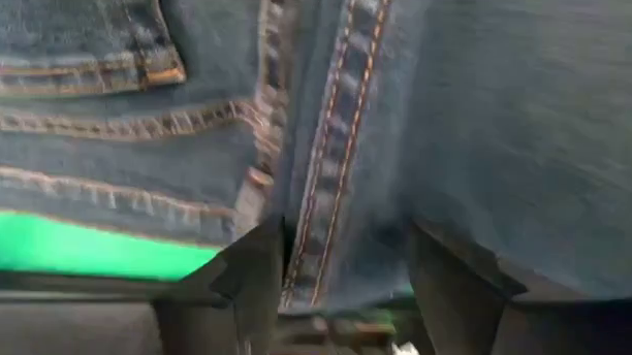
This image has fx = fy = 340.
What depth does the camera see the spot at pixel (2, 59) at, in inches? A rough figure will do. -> ~4 inches.
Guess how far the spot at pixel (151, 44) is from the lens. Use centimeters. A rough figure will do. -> ~12 centimeters.
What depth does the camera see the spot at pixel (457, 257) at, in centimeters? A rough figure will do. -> ~8 centimeters.
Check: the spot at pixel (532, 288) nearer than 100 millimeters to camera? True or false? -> True.
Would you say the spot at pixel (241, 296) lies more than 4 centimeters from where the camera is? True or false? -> True.
